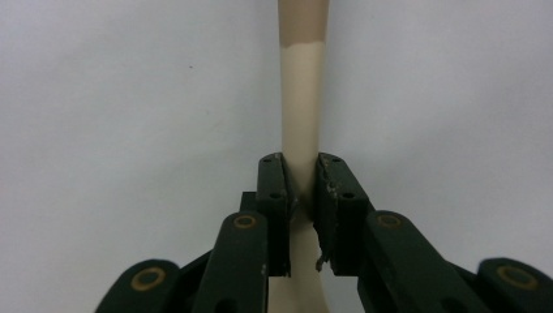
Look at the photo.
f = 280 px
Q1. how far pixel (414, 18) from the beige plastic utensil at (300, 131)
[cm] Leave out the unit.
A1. 8.6

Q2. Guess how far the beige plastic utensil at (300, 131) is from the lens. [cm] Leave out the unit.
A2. 9.4

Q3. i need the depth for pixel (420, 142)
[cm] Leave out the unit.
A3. 13.0

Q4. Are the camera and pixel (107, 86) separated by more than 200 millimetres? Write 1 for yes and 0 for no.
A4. 0

